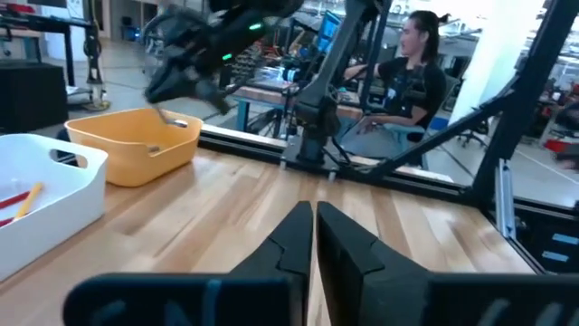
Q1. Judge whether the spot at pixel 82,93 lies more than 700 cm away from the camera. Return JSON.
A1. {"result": false}

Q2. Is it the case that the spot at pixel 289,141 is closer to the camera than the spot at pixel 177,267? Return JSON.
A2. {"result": false}

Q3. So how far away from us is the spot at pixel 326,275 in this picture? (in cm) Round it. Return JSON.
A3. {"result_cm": 9}

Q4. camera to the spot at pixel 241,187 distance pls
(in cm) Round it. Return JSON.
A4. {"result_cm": 52}

